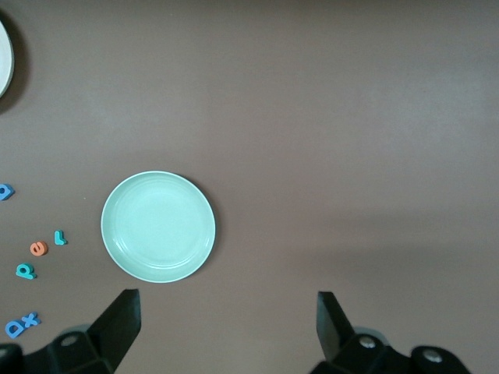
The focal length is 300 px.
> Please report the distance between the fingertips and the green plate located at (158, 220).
0.408 m
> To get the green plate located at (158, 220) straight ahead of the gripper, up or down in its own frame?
down
